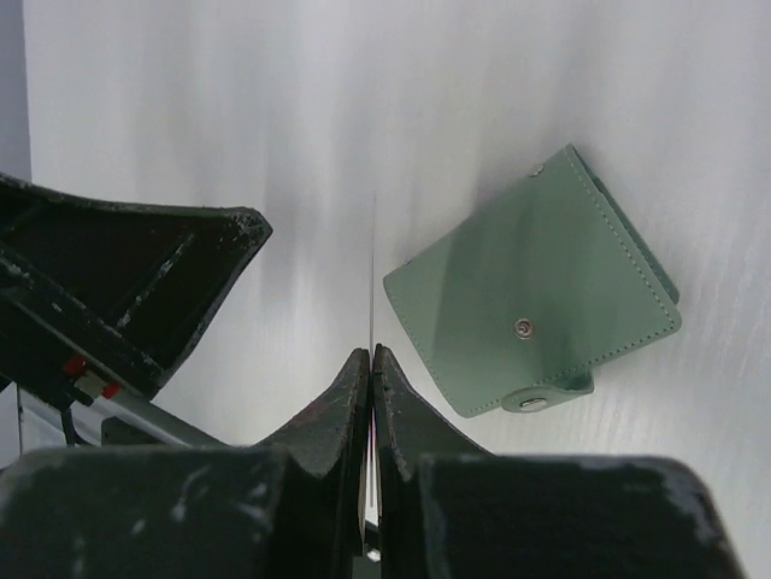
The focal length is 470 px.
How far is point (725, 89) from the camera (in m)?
0.162
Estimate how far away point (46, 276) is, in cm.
13.4
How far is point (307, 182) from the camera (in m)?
0.272
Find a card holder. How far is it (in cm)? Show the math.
Pixel: (545, 288)
Edge pixels: (471, 216), (592, 386)
Apparent size = √((592 - 471)² + (386 - 216)²) = 209 px
Physical size ≈ 8.7 cm
Distance from the camera = focal length × physical size / apparent size = 470 × 8.7 / 209 = 19.6 cm
